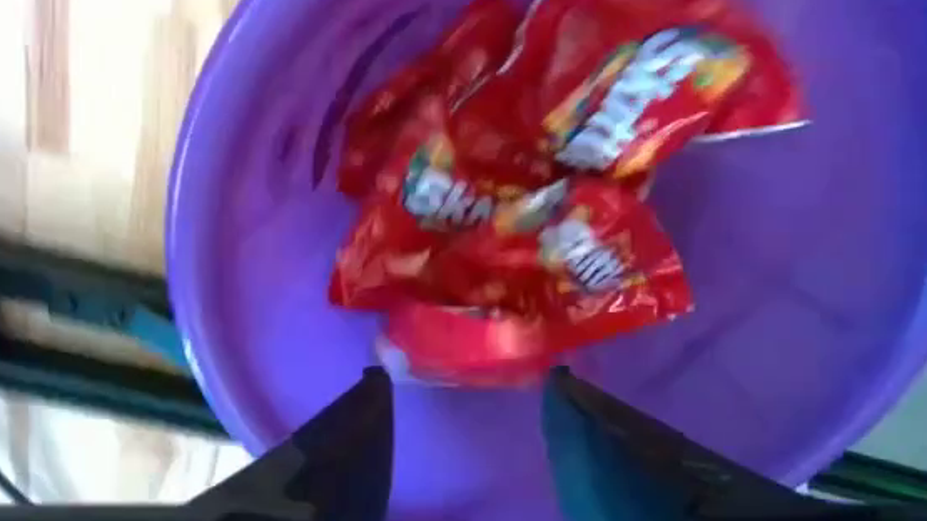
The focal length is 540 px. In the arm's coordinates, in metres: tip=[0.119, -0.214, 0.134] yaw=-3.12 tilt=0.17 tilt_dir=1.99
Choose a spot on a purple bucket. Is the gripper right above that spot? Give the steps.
Purple bucket: at (804, 211)
Spot straight below the gripper: (450, 302)
Offset right in the picture ≈ 0.093 m
Offset up in the picture ≈ 0.021 m
Picture right, in the arm's axes = (cos(yaw), sin(yaw)) = (cos(-3.12), sin(-3.12)) = (-1.000, -0.022)
Picture up, in the arm's axes = (-sin(yaw), cos(yaw)) = (0.022, -1.000)
Move = offset right × picture right + offset up × picture up = 0.093 × (-1.000, -0.022) + 0.021 × (0.022, -1.000) = (-0.093, -0.023) m
Goal = tip + move = (0.119, -0.214) + (-0.093, -0.023) = (0.026, -0.237) m
Distance to move = √((-0.093)² + (-0.023)²) = 0.096 m
Lined up (within 0.02 m)? 0.096 ≥ 0.02, so no
